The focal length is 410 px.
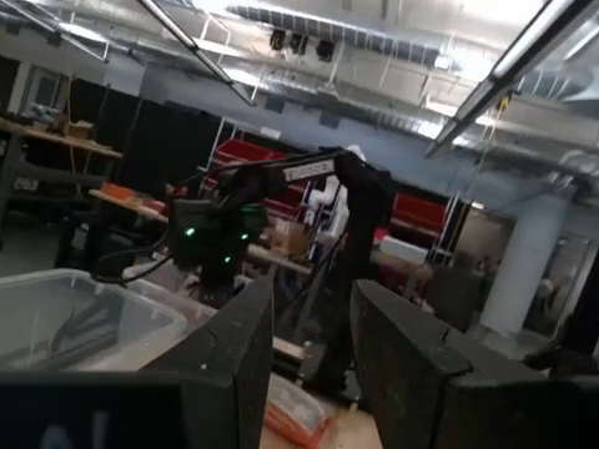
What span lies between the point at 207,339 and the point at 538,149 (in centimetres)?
555.0

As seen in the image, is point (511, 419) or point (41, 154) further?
point (41, 154)

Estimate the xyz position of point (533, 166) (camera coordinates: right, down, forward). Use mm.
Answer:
(2755, -683, 4874)

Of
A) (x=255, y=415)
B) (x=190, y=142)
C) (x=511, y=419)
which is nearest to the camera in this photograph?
(x=511, y=419)

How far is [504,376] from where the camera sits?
0.059 metres

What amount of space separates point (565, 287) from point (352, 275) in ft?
16.642

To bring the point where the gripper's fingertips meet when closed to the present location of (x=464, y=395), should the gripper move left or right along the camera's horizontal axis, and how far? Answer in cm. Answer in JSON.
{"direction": "right", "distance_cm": 1.8}

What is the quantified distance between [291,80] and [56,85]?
2792mm

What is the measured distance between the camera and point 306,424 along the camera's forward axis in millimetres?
566

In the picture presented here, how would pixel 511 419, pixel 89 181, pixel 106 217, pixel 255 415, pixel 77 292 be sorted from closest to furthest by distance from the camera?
pixel 511 419, pixel 255 415, pixel 77 292, pixel 106 217, pixel 89 181

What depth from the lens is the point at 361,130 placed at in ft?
16.339

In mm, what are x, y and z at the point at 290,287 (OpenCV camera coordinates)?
(-88, 566, 3633)

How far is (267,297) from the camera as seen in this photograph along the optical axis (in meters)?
0.091

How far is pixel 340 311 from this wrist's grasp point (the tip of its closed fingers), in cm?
66.5

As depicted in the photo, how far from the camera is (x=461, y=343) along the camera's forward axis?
70 mm

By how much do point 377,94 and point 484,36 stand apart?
4.680ft

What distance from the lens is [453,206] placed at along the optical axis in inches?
192.04

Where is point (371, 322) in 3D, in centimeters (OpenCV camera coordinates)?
(1.6, 2.2, 8.9)

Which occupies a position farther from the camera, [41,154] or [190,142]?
[190,142]

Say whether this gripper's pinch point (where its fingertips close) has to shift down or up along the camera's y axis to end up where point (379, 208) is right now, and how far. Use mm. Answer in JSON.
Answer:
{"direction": "up", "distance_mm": 47}

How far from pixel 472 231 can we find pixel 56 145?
14.776 feet

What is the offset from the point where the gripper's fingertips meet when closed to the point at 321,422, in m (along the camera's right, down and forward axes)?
(0.027, 0.274, 0.489)

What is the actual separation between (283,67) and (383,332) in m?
5.023

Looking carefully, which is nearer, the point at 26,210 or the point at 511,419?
the point at 511,419

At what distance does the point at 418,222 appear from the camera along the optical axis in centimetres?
433.6

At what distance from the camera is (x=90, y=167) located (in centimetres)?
378.8

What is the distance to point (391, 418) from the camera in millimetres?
79
